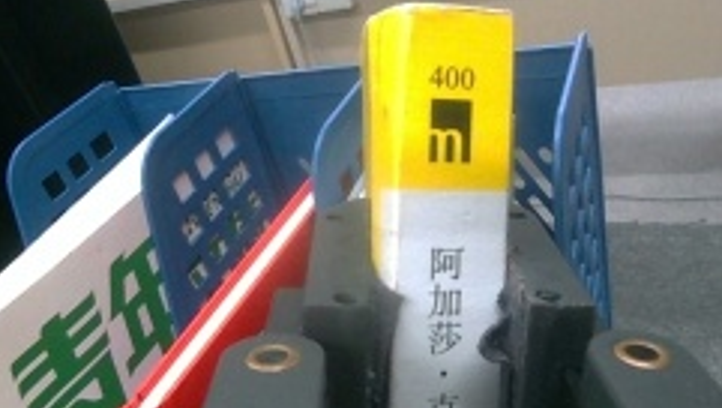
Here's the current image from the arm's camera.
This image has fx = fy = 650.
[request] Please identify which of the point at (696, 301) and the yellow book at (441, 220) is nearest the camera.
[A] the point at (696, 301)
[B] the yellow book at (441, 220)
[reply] [B]
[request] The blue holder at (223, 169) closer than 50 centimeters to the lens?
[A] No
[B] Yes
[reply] [B]
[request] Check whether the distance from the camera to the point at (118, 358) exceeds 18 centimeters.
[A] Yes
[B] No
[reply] [A]
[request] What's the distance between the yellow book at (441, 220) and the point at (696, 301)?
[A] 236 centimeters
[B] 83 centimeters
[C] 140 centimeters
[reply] [C]
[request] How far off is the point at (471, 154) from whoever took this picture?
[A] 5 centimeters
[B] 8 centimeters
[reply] [B]
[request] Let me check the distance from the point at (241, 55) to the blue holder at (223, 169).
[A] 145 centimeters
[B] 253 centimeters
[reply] [A]
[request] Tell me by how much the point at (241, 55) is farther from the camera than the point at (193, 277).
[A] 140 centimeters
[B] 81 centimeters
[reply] [A]
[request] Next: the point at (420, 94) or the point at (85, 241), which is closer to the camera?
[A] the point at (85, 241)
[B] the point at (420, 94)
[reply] [B]
